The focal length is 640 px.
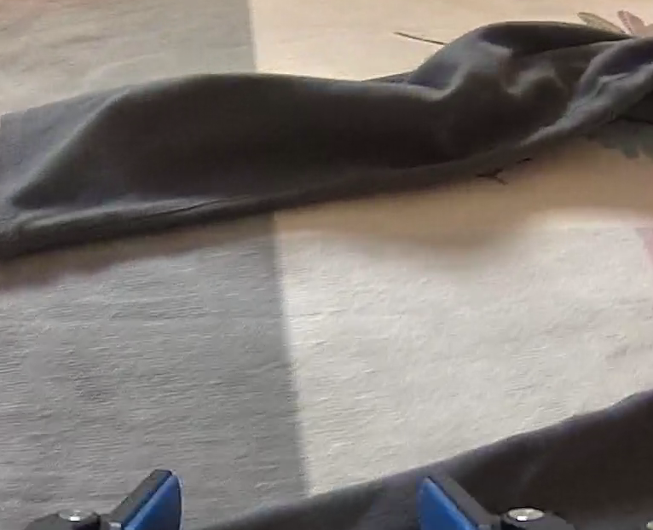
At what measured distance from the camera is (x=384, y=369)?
0.765 feet

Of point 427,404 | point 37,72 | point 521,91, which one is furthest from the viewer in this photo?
point 37,72

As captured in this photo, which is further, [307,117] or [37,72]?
[37,72]

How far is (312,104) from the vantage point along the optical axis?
10.68 inches

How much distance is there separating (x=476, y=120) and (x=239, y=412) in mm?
169

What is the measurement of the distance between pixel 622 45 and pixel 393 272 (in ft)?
0.637

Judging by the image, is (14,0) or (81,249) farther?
(14,0)

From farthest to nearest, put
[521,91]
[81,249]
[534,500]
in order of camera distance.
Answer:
1. [521,91]
2. [81,249]
3. [534,500]

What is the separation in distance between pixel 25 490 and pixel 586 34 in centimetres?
35.3

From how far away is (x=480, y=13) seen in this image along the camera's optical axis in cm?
40.7

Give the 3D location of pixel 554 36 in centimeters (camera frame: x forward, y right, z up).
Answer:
(31.6, 12.4, 12.7)

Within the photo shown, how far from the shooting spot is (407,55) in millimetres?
364

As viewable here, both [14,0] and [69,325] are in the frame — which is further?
[14,0]

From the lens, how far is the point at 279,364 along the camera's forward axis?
0.232 m

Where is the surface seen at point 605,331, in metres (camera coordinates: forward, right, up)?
(0.249, 0.118, -0.026)

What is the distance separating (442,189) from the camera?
292 mm

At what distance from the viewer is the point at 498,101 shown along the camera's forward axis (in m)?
0.288

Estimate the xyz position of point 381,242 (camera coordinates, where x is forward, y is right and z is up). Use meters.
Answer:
(0.271, 0.023, 0.010)

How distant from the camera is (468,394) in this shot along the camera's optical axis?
228mm

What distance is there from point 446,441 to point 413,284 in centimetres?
6.9

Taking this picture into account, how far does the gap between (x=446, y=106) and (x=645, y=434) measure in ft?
0.530

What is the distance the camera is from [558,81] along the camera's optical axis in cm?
30.7

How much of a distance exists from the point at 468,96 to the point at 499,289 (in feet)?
0.295
